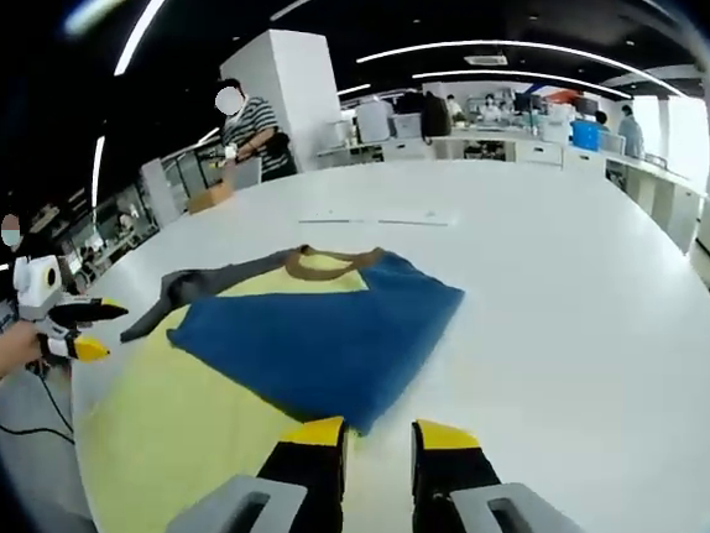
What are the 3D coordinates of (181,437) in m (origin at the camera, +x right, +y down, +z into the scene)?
(-0.147, 0.132, 0.145)

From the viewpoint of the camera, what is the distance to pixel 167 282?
0.361m

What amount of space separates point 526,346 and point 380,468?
135 millimetres

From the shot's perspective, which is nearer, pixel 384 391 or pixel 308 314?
pixel 384 391

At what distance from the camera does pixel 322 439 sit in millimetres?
76

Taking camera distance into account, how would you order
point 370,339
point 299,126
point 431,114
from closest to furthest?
point 370,339 → point 431,114 → point 299,126

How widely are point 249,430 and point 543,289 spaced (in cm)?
28.1

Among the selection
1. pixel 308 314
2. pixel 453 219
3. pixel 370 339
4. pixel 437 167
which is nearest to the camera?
pixel 370 339

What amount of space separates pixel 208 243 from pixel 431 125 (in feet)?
6.730

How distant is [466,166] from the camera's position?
71.6 centimetres

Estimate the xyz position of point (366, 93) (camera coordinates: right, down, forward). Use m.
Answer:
(0.179, -3.882, 4.924)

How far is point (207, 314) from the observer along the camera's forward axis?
282 millimetres

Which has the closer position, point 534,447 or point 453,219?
point 534,447

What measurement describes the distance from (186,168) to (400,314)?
6.317 m

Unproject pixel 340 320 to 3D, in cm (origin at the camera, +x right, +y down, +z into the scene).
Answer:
(-1.2, 4.7, 22.3)

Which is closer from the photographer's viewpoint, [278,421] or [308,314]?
[278,421]

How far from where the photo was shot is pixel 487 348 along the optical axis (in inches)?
6.67

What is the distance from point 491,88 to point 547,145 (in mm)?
3782

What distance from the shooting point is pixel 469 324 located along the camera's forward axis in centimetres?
19.4

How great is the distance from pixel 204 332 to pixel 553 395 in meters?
0.331

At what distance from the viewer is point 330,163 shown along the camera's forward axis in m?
2.947

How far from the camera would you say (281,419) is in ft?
0.504

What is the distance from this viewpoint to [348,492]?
0.103 m
